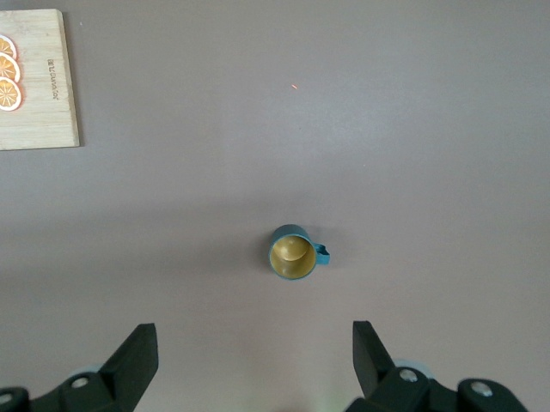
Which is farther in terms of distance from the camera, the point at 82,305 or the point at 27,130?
the point at 82,305

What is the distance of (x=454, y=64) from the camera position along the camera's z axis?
59.9 centimetres

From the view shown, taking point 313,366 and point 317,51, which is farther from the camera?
point 313,366

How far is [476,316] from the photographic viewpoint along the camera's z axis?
2.201 feet

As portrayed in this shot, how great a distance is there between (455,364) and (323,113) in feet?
1.914

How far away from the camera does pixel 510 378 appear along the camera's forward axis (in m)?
0.690

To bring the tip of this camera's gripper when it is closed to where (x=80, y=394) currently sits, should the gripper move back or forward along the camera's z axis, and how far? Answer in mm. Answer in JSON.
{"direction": "back", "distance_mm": 66}

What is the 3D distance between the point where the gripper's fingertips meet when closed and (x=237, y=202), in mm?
491

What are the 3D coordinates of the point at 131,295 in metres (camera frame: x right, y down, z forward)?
(-0.299, 0.181, 0.678)

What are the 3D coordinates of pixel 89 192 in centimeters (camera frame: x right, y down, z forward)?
(-36.7, -2.9, 64.7)

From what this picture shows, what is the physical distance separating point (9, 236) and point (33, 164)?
6.26 inches

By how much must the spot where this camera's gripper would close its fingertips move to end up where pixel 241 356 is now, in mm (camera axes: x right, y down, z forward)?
(-63, 254, 531)

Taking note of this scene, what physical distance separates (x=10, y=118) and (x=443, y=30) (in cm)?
80.9

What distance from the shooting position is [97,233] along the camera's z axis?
0.659 metres

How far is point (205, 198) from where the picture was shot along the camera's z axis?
2.117 feet

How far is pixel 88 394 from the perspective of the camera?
0.323ft

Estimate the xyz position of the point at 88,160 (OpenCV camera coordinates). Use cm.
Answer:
(-36.5, -9.0, 63.8)

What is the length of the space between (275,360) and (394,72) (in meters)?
0.616

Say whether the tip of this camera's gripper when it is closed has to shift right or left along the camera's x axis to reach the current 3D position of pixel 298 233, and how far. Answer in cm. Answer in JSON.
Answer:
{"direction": "right", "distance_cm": 5.0}

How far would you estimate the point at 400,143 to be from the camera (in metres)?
0.622

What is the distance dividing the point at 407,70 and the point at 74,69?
0.615 m

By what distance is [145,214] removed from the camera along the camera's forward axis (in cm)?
65.2

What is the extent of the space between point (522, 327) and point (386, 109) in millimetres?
524

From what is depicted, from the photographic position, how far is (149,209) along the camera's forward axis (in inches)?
25.60
